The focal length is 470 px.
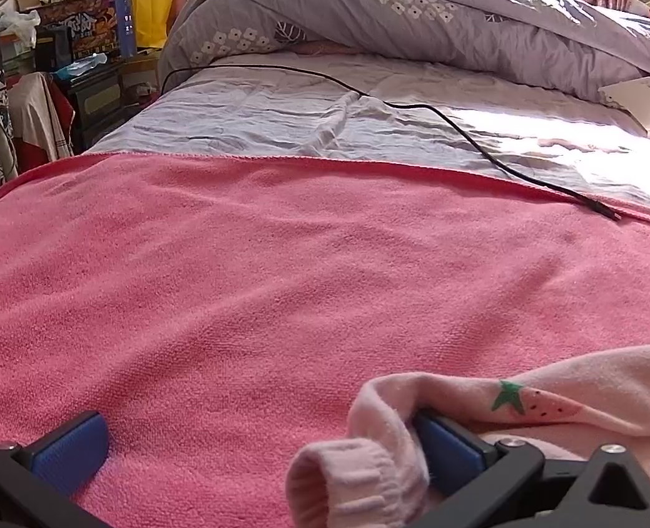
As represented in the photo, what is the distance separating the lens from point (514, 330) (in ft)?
0.607

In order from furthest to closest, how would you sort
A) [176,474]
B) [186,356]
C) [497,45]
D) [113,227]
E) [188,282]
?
[497,45] → [113,227] → [188,282] → [186,356] → [176,474]

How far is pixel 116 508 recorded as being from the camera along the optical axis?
102 millimetres

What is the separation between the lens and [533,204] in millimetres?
298

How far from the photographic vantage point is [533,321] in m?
0.191

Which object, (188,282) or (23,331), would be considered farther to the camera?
(188,282)

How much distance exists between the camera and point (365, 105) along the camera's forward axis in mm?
493

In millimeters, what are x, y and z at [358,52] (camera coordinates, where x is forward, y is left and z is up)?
(801, -71, 391)

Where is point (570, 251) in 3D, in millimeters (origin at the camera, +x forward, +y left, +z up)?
(253, -148, 10)

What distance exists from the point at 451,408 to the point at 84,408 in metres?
0.116

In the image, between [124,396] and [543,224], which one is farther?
[543,224]

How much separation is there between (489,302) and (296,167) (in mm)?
172

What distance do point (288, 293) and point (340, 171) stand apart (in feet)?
0.483

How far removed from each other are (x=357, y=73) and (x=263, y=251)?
52.2 cm

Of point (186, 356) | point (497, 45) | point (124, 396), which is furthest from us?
point (497, 45)

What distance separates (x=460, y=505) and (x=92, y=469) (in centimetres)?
9.6

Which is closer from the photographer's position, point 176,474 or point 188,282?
point 176,474

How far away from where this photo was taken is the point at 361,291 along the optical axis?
20.4cm

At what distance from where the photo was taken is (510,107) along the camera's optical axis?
571mm

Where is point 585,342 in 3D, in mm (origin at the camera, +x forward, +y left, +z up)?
(180, -115, -31)

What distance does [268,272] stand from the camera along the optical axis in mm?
213

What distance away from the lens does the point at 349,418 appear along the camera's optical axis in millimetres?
127

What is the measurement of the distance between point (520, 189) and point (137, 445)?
0.953ft
